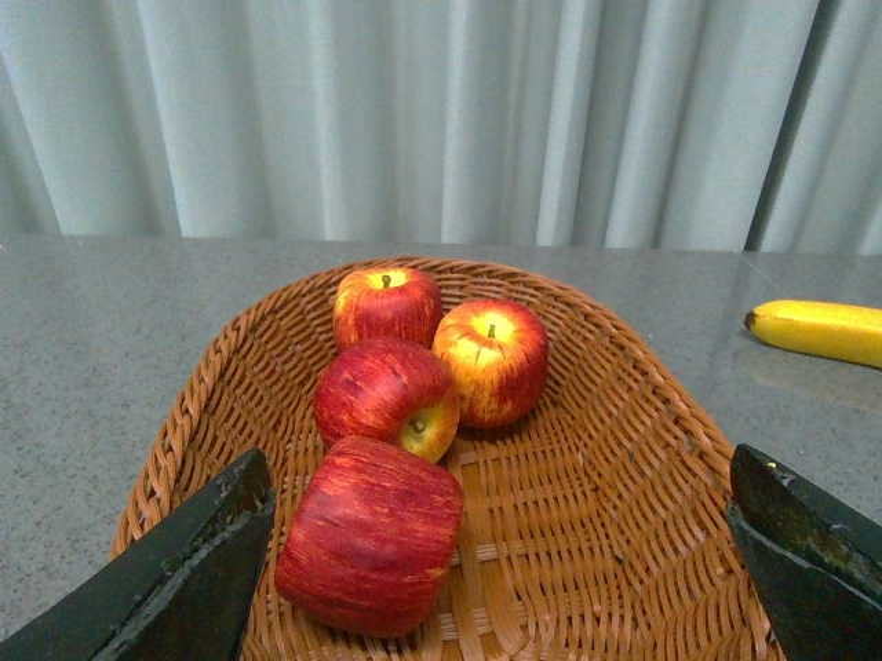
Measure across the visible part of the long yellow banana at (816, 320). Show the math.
Physical size: about 3.9 cm
Opposite edges: (811, 353), (819, 302)
Size in pixels = sqrt((819 - 811)^2 + (353 - 302)^2) = 52 px
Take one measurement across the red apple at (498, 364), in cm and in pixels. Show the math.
Physical size: about 7.2 cm
Opposite edges: (473, 300), (520, 418)
Size in pixels = sqrt((520 - 473)^2 + (418 - 300)^2) = 127 px
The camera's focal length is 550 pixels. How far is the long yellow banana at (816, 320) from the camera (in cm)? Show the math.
Distance from the camera = focal length * physical size / size in pixels = 550 * 3.9 / 52 = 41.2 cm
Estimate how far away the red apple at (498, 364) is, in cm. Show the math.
Distance from the camera = focal length * physical size / size in pixels = 550 * 7.2 / 127 = 31.2 cm
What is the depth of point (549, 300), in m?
0.365
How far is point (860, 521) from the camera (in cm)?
7.8
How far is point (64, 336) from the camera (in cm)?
42.8
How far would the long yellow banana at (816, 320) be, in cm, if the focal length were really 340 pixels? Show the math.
Distance from the camera = focal length * physical size / size in pixels = 340 * 3.9 / 52 = 25.5 cm
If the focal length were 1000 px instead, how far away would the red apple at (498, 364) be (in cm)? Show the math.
Distance from the camera = focal length * physical size / size in pixels = 1000 * 7.2 / 127 = 56.7 cm
